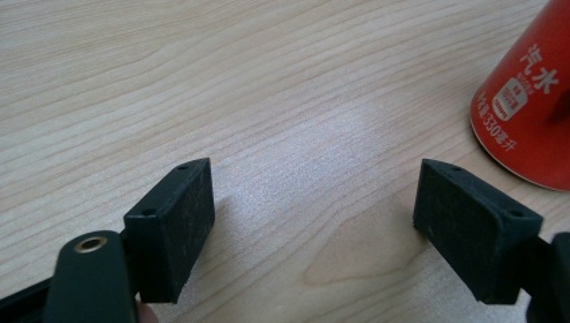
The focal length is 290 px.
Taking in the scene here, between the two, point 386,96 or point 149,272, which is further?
point 386,96

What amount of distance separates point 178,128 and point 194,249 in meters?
0.102

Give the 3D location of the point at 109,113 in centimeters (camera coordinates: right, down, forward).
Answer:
(-10.6, -2.9, 17.7)

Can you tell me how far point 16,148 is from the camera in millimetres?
162

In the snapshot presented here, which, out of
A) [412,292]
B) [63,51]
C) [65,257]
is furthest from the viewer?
[63,51]

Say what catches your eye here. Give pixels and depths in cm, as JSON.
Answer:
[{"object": "can", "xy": [527, 108], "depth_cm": 14.6}]

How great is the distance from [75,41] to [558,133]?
0.981 ft

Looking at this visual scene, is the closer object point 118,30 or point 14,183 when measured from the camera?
point 14,183

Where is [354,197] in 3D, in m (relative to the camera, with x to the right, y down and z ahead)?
(0.038, 0.019, 0.156)

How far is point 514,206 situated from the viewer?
7.3 centimetres

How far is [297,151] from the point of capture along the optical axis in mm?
168

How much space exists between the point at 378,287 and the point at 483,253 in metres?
0.067

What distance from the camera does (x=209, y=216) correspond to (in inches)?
4.30

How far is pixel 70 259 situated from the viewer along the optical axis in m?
0.061

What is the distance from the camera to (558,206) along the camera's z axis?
0.174 meters

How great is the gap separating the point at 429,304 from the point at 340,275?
1.64 inches

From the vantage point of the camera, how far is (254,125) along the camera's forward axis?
0.176 m

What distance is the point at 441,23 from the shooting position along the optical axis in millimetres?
249
